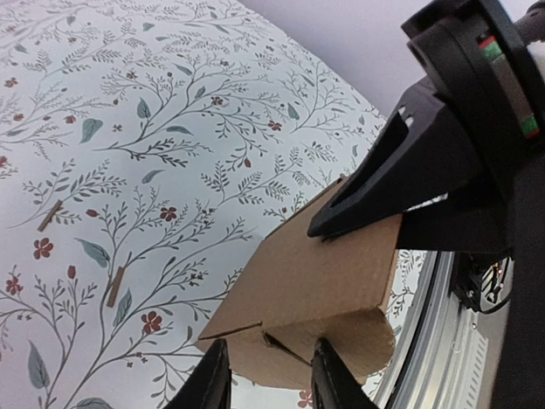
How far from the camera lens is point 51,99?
0.748 ft

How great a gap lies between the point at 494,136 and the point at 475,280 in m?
0.413

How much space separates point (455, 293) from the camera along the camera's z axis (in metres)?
0.342

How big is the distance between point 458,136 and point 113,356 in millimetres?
213

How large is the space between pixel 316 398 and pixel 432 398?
0.263 meters

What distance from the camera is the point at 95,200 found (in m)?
0.207

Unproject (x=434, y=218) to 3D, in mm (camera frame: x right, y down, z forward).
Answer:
(54, 5, 89)

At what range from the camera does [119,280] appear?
187 millimetres

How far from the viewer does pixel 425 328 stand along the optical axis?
0.300m

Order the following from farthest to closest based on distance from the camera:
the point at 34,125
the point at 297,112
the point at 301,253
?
the point at 297,112 > the point at 34,125 > the point at 301,253

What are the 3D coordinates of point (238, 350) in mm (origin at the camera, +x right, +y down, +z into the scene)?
(-17, 75, 140)

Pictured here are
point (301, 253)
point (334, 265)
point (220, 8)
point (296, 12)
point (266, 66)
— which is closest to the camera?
point (334, 265)

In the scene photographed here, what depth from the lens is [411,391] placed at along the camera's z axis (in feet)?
0.784

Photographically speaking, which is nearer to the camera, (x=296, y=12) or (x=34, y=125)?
(x=34, y=125)

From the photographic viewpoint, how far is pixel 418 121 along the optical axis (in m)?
0.078

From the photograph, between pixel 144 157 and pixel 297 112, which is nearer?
pixel 144 157

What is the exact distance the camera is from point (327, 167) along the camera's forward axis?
0.355m

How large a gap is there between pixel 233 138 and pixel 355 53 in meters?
0.394

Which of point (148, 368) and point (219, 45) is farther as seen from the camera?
point (219, 45)

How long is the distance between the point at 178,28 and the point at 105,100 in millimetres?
208

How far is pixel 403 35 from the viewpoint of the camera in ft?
1.538

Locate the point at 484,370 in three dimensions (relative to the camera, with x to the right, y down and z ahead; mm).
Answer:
(290, 229, 293)

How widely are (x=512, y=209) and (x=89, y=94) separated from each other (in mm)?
337
